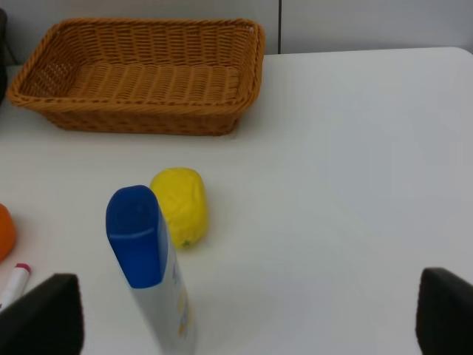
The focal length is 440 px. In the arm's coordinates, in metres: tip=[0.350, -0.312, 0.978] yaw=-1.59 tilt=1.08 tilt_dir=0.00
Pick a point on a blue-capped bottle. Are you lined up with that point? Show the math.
Blue-capped bottle: at (137, 227)
Where the gripper would land, going straight down: below the image
Error right in the image ≈ -0.064 m
Error up in the image ≈ 0.086 m
Image right, in the arm's axes = (cos(yaw), sin(yaw)) = (cos(-1.59), sin(-1.59)) = (-0.019, -1.000)
Image up, in the arm's axes = (-sin(yaw), cos(yaw)) = (1.000, -0.019)
Move = error right * image right + error up * image up = -0.064 * (-0.019, -1.000) + 0.086 * (1.000, -0.019) = (0.087, 0.062) m
Goal = tip + move = (0.350, -0.312) + (0.087, 0.062) = (0.437, -0.250) m
Distance to move = sqrt(0.087^2 + 0.062^2) = 0.107 m
Lined up (within 0.02 m)? 0.107 >= 0.02, so no
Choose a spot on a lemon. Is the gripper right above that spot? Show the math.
Lemon: at (178, 188)
Where the gripper would land, going straight down: below the image
Error right in the image ≈ -0.069 m
Error up in the image ≈ 0.214 m
Image right, in the arm's axes = (cos(yaw), sin(yaw)) = (cos(-1.59), sin(-1.59)) = (-0.019, -1.000)
Image up, in the arm's axes = (-sin(yaw), cos(yaw)) = (1.000, -0.019)
Move = error right * image right + error up * image up = -0.069 * (-0.019, -1.000) + 0.214 * (1.000, -0.019) = (0.215, 0.065) m
Goal = tip + move = (0.350, -0.312) + (0.215, 0.065) = (0.565, -0.247) m
Distance to move = sqrt(0.215^2 + 0.065^2) = 0.225 m
Lined up (within 0.02 m)? 0.225 >= 0.02, so no
